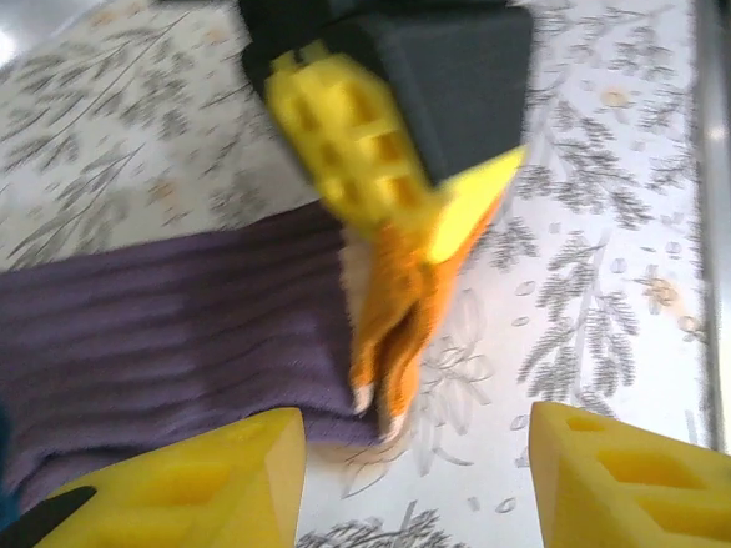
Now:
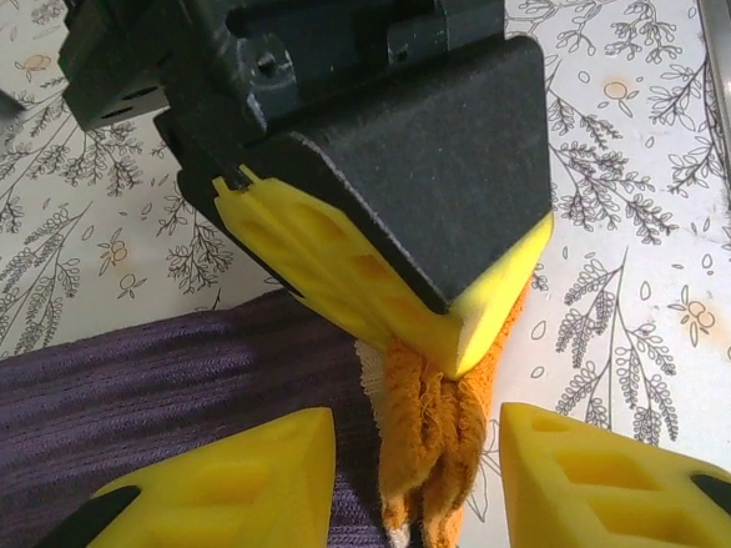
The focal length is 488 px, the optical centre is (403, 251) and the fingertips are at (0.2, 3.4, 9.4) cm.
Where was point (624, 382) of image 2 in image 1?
[590, 337]
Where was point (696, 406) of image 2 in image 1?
[650, 361]
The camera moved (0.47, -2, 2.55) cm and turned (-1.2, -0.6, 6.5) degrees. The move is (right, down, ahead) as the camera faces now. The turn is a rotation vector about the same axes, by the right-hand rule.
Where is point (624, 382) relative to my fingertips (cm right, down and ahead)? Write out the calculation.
Match in image 1: (590, 337)
Lens distortion: small
With the camera's turn undone = (590, 337) rotated by (1.2, 0.6, -6.5) degrees = (603, 305)
Disparity in y = 305 − 382 = -77 px
Pixels from centre = 305 − 251 = 54 px
Depth = (focal length × move down − pixels from centre × move ahead) / disparity = (488 × (-2) − 54 × 2.55) / (-77) = (-976 − 137.7) / (-77) = -1113.7 / (-77) = 14.5 cm
Right of the camera = (x − centre x) × depth / focal length = (624 − 403) × 14.5 / 488 = 6.6 cm
Down from the camera = (y − centre y) × depth / focal length = (382 − 251) × 14.5 / 488 = 3.9 cm
From the fingertips = (right, down, depth) − fingertips = (6.6, 3.9, 14.5) − (0.2, 3.4, 9.4) = (6.4, 0.5, 5.1) cm
Between the fingers? no
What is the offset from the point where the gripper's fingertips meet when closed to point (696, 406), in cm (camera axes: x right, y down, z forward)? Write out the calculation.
Match in image 1: (650, 361)
Lens distortion: small
With the camera's turn undone = (650, 361) rotated by (1.2, 0.6, -6.5) degrees = (666, 322)
Disparity in y = 322 − 406 = -84 px
Pixels from centre = 322 − 251 = 71 px
Depth = (focal length × move down − pixels from centre × move ahead) / disparity = (488 × (-2) − 71 × 2.55) / (-84) = (-976 − 181.05) / (-84) = -1157.05 / (-84) = 13.8 cm
Right of the camera = (x − centre x) × depth / focal length = (696 − 403) × 13.8 / 488 = 8.3 cm
Down from the camera = (y − centre y) × depth / focal length = (406 − 251) × 13.8 / 488 = 4.4 cm
From the fingertips = (right, down, depth) − fingertips = (8.3, 4.4, 13.8) − (0.2, 3.4, 9.4) = (8.1, 1.0, 4.4) cm
Between the fingers? no
